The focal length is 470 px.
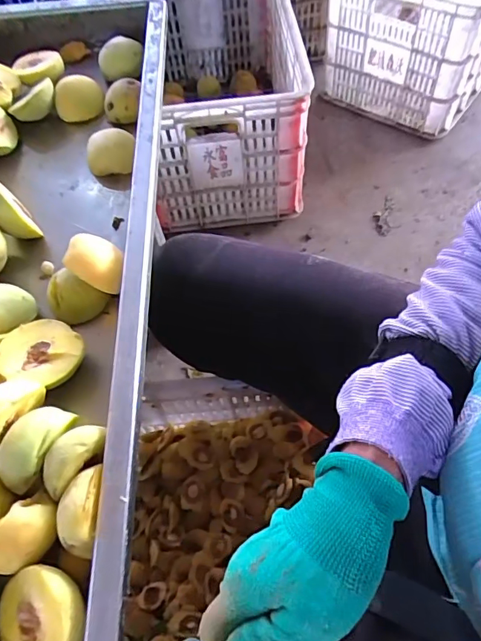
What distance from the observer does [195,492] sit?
580 mm

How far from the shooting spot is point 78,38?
66.1cm

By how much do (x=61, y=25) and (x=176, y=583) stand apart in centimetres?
73.3

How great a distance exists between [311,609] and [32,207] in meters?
0.49

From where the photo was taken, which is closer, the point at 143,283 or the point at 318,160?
the point at 143,283

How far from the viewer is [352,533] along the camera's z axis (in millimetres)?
224

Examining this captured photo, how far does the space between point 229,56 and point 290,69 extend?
1.029 ft

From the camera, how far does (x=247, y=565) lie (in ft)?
0.76

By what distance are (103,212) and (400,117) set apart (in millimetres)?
840

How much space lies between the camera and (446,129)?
3.526 feet

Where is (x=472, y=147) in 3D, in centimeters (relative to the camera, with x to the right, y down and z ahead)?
(51.4, -38.2, 103.7)

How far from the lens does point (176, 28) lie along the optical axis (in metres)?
1.05

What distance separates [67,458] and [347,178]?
902 millimetres

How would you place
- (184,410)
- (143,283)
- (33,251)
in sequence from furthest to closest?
(184,410), (33,251), (143,283)

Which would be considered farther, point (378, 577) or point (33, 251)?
point (33, 251)

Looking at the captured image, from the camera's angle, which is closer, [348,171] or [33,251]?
[33,251]

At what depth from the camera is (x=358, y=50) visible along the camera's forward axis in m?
1.01

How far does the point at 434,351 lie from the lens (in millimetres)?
286

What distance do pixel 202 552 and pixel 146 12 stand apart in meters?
0.69

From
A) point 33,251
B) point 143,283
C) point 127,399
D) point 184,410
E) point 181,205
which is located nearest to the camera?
point 127,399

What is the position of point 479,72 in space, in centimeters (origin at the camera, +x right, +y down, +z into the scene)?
(54.3, -56.2, 106.8)

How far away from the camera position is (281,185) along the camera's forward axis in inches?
36.56

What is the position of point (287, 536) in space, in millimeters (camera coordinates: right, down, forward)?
(23, 109, 232)
